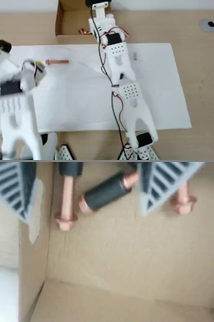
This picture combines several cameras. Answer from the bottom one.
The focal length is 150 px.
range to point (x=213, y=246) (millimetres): 183
